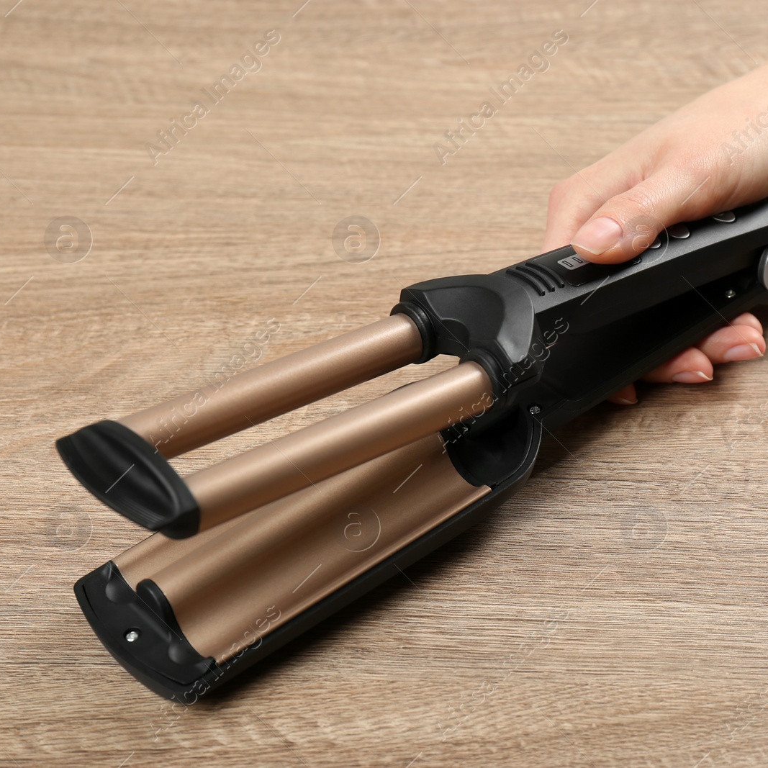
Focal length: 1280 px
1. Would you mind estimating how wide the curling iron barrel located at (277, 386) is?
roughly 1.5cm
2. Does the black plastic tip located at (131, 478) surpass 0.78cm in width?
yes
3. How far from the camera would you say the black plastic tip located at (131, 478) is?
roughly 33.7cm
